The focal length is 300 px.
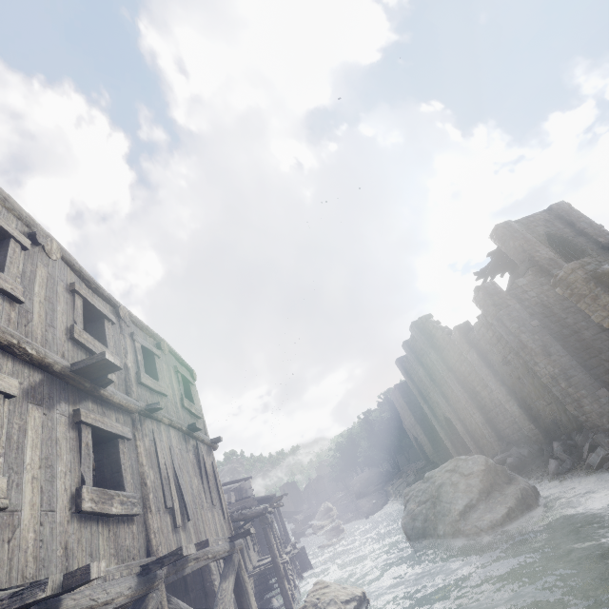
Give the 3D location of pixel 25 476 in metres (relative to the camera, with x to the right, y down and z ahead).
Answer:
(-3.07, 1.89, 3.35)

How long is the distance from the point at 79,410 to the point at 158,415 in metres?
2.58

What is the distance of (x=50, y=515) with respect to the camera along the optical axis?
11.3 ft

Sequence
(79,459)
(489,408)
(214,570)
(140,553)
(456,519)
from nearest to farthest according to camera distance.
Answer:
(79,459) < (140,553) < (214,570) < (456,519) < (489,408)

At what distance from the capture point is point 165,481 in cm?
607

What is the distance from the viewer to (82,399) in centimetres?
487

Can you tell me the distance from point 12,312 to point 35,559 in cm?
302

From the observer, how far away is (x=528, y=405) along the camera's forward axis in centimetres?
1944

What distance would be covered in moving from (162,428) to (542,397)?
67.8 ft

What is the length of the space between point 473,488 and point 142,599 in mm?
15811

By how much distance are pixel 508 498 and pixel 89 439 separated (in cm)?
1672

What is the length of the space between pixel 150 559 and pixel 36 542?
2157mm

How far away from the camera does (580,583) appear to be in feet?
27.8

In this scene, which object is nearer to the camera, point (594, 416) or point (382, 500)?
point (594, 416)

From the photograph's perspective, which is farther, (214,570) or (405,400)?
(405,400)

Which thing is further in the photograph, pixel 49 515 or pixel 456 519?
pixel 456 519

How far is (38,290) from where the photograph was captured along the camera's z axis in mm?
4969

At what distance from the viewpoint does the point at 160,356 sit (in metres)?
8.72

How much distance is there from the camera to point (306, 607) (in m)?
11.3

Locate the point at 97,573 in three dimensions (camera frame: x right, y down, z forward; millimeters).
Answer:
(-1985, 2578, 2920)

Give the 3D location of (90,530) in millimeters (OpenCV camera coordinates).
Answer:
(-2739, 2898, 3904)

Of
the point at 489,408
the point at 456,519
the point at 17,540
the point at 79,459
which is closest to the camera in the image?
the point at 17,540

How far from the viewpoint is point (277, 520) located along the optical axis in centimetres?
3572
